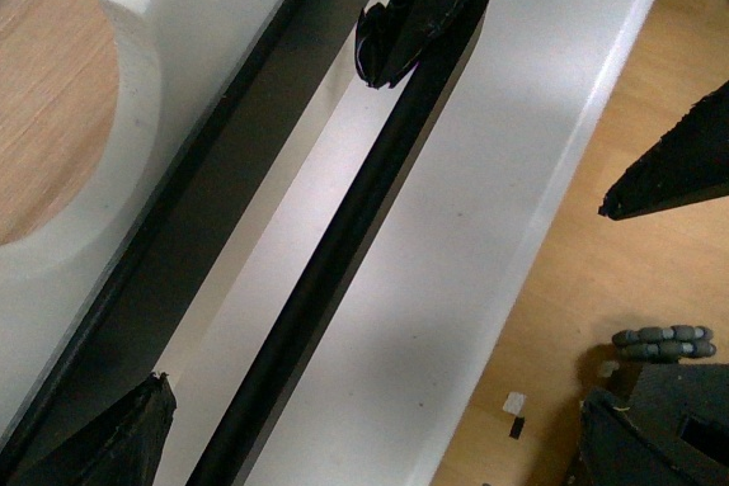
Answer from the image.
1. Tell me the horizontal and vertical moves to align the end effector with the handle at (323,293). I need it in mm. Roughly is fine. Digits only. Count right and up as positive.
(-9, +15)
2. Give the along-axis distance from the fingertip plane to the handle at (323,293). I need it in mm. Roughly is fine. Digits only.
9
